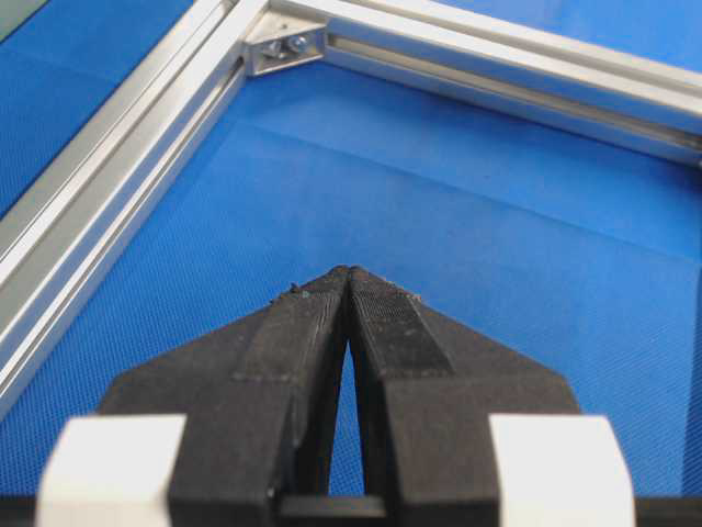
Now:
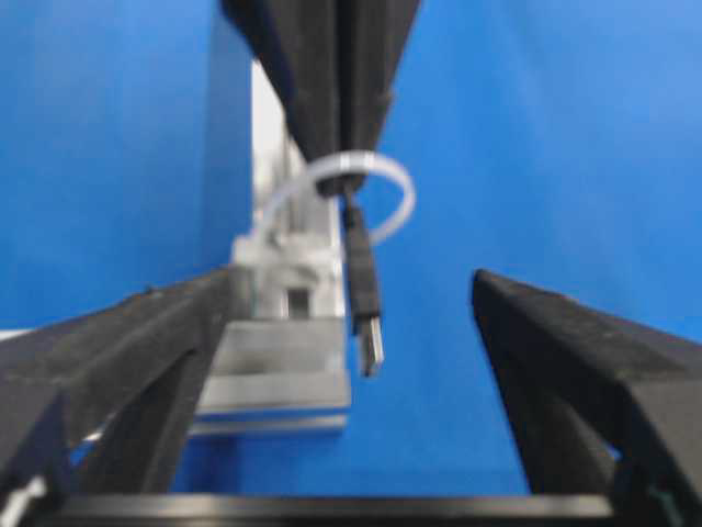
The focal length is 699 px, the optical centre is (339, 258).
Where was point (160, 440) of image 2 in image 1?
on the gripper
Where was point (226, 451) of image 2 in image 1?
out of view
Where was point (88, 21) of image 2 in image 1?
[541, 347]
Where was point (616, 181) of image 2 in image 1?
out of view
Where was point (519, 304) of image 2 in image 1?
on the gripper
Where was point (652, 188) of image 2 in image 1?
out of view
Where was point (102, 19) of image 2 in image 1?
[559, 349]
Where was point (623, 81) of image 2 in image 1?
out of view
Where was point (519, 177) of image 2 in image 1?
out of view
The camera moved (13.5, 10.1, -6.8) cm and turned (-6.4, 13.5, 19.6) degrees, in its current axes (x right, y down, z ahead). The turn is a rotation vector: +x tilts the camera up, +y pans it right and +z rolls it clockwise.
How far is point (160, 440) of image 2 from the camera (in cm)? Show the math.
In image 1: it moves with the camera, so can't triangulate
Depth ~ 12.0 cm
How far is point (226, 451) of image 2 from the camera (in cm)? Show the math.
In image 1: out of view, so can't triangulate
Depth ~ 22.7 cm
